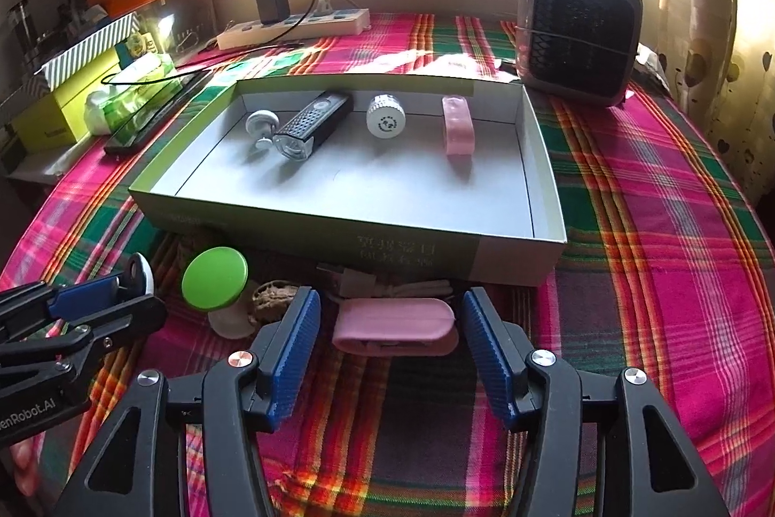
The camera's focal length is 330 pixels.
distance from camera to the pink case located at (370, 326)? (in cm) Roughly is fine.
roughly 12 centimeters
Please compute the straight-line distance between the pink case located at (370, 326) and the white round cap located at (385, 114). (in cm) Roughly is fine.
roughly 14 centimeters
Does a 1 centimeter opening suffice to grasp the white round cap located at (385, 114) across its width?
no
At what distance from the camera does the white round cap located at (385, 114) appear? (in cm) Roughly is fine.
roughly 21 centimeters
